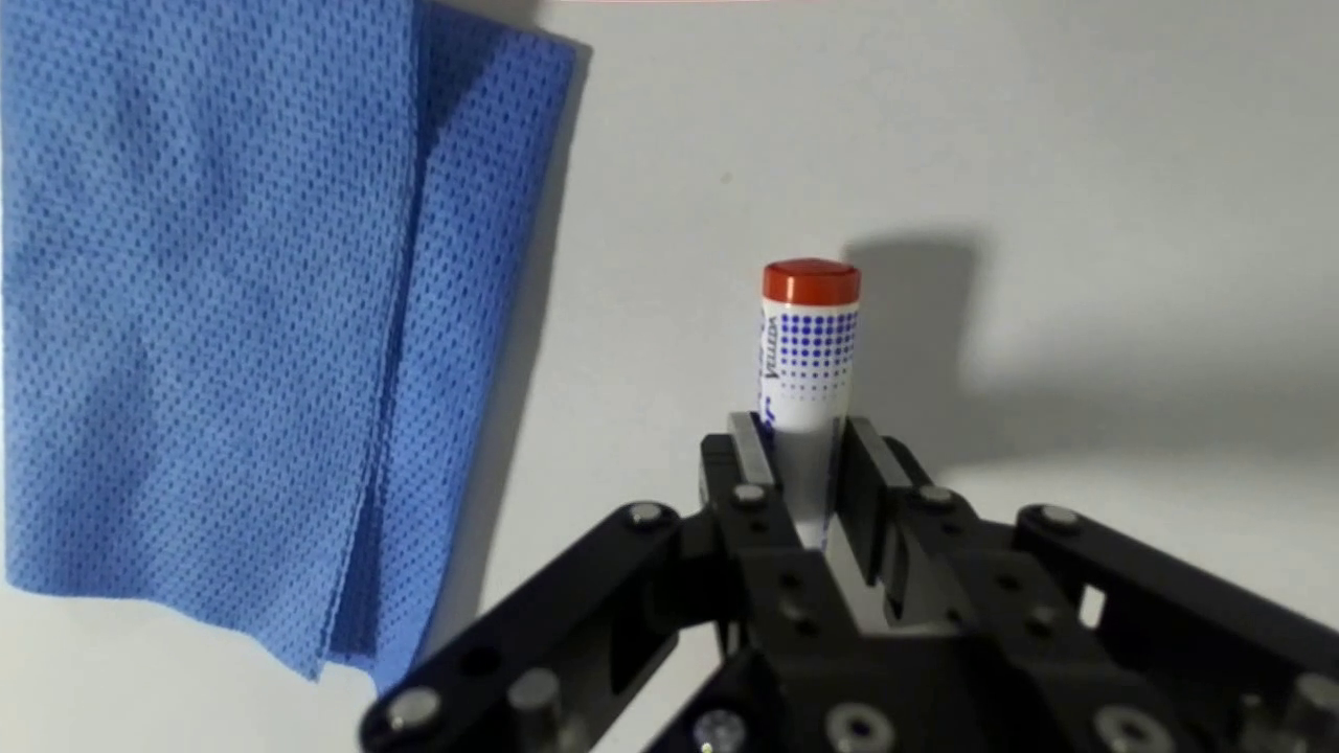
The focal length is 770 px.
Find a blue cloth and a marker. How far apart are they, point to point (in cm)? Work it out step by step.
Blue cloth: at (276, 153), depth ~ 18.0 cm
Marker: at (811, 286), depth ~ 14.9 cm
Offset across the image ~ 12.5 cm
Depth offset = 18.0 - 14.9 = 3.1 cm
Distance = sqrt(offset across the image**2 + depth offset**2) = sqrt(12.5**2 + 3.1**2) = 12.9 cm
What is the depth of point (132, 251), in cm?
19.5
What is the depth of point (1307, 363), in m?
0.170
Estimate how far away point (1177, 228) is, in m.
0.166
